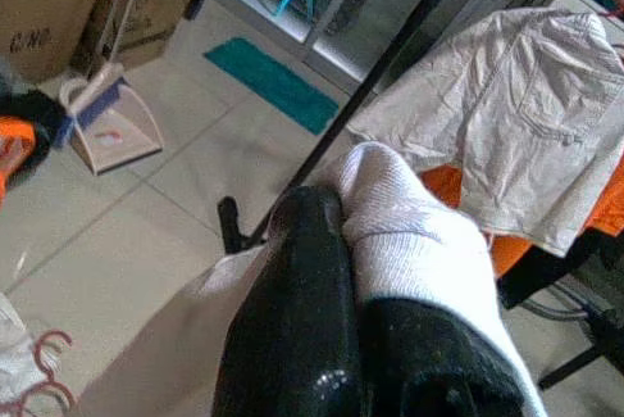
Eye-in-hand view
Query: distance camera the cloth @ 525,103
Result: about 1.020 m
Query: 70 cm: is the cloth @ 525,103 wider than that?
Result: nope
